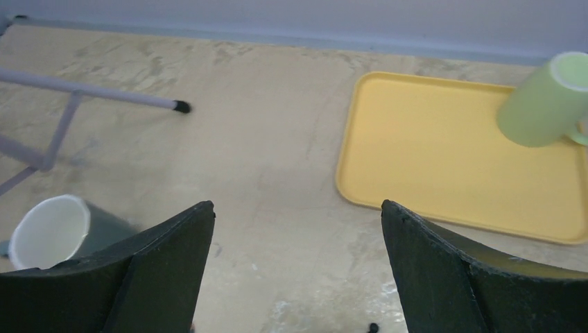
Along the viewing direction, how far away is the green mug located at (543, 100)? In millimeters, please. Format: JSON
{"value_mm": 341}
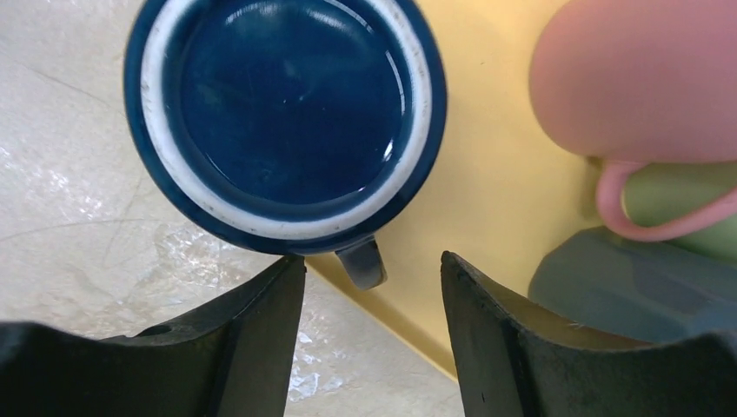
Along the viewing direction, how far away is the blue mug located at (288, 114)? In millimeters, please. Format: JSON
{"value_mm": 97}
